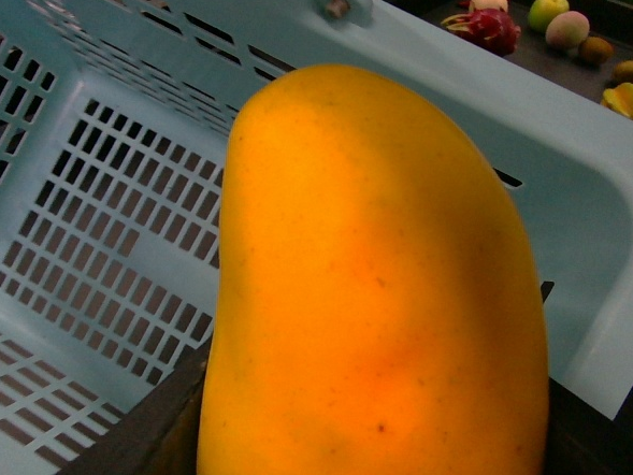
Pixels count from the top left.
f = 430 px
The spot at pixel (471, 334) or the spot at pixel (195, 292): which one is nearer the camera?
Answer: The spot at pixel (471, 334)
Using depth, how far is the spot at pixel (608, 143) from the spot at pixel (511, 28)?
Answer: 92.6 centimeters
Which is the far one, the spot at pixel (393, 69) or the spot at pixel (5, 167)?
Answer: The spot at pixel (5, 167)
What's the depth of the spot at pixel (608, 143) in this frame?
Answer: 12.6 centimeters
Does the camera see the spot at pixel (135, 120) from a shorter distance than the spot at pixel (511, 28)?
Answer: Yes
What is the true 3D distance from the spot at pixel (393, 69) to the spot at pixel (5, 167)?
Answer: 32.5 centimeters
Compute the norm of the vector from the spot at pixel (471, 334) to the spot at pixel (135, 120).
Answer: 32.7 centimeters
